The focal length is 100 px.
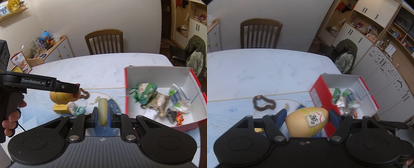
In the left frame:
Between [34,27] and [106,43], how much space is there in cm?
102.9

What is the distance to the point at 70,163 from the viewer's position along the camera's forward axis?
0.034 m

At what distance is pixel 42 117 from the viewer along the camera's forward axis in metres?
0.367

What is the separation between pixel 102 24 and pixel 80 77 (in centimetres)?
88.5

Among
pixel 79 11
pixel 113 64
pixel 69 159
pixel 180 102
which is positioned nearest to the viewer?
pixel 69 159

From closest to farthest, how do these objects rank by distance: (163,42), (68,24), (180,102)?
(180,102), (68,24), (163,42)

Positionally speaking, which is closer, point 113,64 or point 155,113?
point 155,113

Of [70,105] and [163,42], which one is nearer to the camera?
[70,105]

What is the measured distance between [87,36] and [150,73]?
95.6 centimetres

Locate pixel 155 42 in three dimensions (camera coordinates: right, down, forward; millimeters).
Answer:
(716, -603, 1086)

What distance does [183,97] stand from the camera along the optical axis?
0.807 feet

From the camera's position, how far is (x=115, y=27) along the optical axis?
3.353 feet

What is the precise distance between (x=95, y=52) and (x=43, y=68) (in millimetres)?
727

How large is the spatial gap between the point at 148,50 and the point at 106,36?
0.630 m

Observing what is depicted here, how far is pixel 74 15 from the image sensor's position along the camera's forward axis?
925 millimetres

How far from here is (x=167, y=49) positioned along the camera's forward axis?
6.274 feet

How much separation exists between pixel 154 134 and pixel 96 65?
52.6 centimetres

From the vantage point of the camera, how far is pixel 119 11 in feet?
2.832

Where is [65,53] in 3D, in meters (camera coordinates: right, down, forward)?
(-0.482, -0.428, 1.142)

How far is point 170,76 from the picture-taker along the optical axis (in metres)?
0.308

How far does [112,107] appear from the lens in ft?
1.145

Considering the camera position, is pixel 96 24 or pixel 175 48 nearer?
pixel 96 24

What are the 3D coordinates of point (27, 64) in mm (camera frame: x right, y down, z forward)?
(-692, -199, 684)
